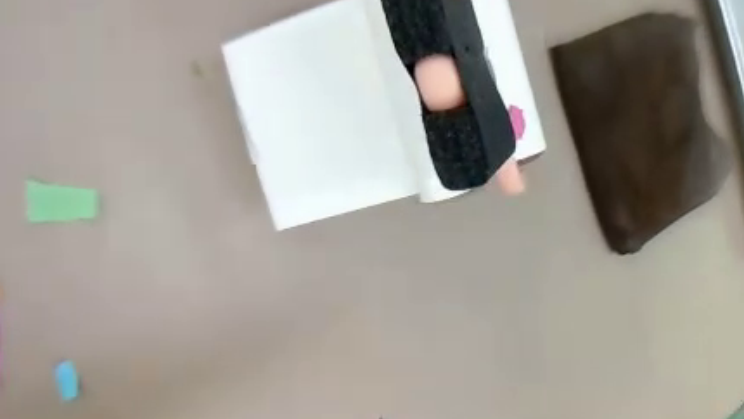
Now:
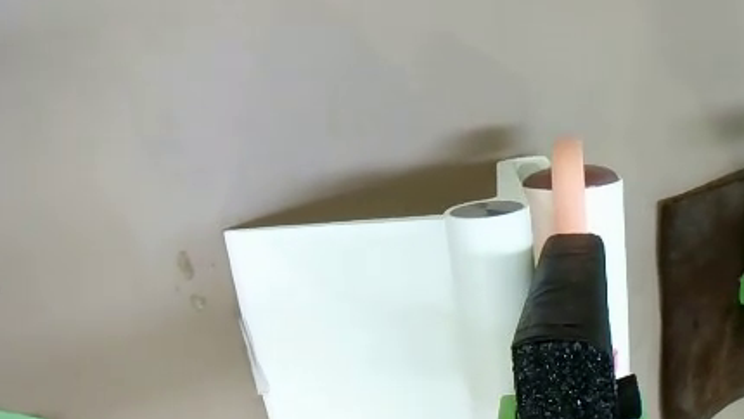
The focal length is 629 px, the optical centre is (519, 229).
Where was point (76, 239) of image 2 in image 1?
[120, 57]
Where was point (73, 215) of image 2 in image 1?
[118, 42]
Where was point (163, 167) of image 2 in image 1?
[178, 8]
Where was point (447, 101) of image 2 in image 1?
out of view
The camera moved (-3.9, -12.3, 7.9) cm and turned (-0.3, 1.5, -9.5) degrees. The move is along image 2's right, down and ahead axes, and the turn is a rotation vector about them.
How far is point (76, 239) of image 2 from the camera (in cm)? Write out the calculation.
Match in image 1: (120, 57)
Lens distortion: too large to triangulate
Estimated depth ≈ 17.6 cm
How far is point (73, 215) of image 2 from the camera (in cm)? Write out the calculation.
Match in image 1: (118, 42)
Lens distortion: too large to triangulate
Estimated depth ≈ 17.4 cm
